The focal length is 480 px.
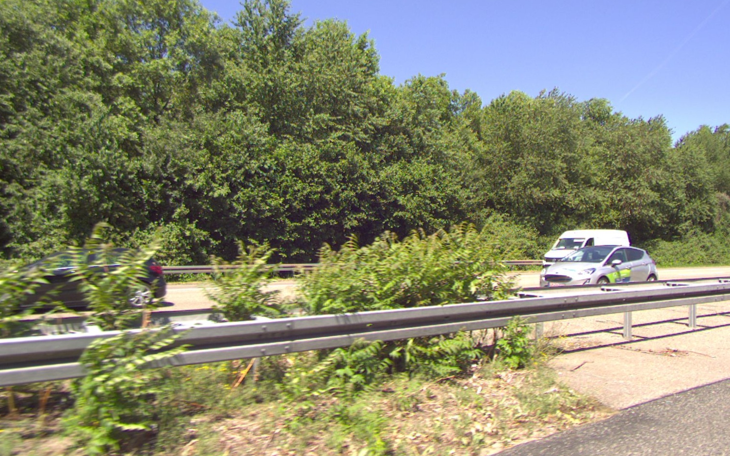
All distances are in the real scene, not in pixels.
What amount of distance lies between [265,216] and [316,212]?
3028mm

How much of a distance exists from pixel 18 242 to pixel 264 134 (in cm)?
1419

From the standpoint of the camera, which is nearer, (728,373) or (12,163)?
(728,373)

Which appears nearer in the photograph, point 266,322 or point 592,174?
point 266,322

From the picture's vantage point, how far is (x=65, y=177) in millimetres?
21075

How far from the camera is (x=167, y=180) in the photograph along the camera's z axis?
991 inches

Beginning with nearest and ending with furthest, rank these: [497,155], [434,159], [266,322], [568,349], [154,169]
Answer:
[266,322] < [568,349] < [154,169] < [434,159] < [497,155]

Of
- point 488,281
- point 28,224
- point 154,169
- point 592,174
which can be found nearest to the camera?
point 488,281

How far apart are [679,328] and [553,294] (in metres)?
3.33

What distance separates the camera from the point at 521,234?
133ft

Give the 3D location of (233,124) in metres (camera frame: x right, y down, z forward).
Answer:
(-7.60, -5.74, 27.21)

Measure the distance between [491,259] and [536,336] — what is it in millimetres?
1107

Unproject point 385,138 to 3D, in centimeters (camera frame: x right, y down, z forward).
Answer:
(150, -645, 3594)

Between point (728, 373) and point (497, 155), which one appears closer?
point (728, 373)

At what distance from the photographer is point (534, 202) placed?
150 feet

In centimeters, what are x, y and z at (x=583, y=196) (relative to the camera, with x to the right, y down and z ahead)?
(2201, -311, 4946)

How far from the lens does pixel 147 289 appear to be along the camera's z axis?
4073mm

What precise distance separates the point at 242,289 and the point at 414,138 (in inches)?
1367

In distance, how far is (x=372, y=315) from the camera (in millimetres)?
4587

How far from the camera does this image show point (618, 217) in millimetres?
54270

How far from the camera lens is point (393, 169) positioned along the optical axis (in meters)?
34.8

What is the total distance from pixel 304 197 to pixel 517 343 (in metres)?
24.1

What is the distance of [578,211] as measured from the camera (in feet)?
162
